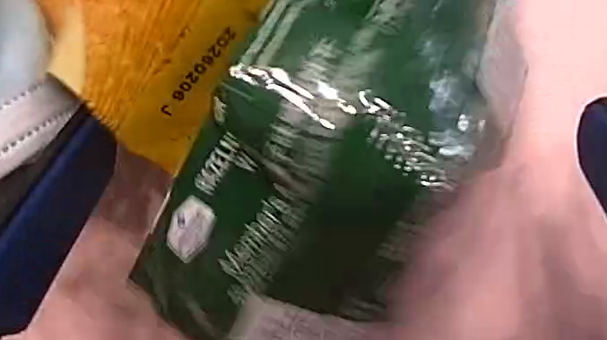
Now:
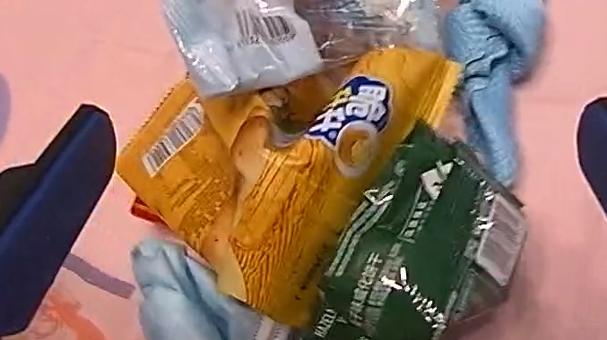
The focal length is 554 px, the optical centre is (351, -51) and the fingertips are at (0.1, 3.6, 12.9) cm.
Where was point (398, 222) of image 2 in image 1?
[363, 0]
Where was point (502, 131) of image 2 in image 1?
out of view
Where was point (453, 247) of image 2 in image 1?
[440, 61]
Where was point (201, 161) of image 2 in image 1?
out of view
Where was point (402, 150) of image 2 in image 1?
out of view
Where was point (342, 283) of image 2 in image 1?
[262, 87]
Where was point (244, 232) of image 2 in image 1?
out of view
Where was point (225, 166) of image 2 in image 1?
out of view
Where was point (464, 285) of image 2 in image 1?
[460, 119]
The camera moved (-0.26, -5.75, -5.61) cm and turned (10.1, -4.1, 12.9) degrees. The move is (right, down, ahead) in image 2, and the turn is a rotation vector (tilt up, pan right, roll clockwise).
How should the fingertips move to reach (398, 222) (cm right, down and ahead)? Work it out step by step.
Same point in image 1: (363, 0)
Lens distortion: too large to triangulate
Depth ≈ 16.1 cm
Right of the camera ≈ 1.5 cm
Down from the camera ≈ 8.7 cm
From the fingertips = (right, down, depth) − fingertips = (1.5, 8.7, 16.1) − (0.1, 3.6, 12.9) = (1.4, 5.1, 3.2) cm
Between the fingers? no
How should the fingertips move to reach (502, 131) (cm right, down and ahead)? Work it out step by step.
Same point in image 1: out of view, so can't triangulate
Depth ≈ 21.8 cm
Right of the camera ≈ 6.3 cm
Down from the camera ≈ 7.7 cm
From the fingertips = (right, down, depth) − fingertips = (6.3, 7.7, 21.8) − (0.1, 3.6, 12.9) = (6.2, 4.1, 8.9) cm
Between the fingers? no
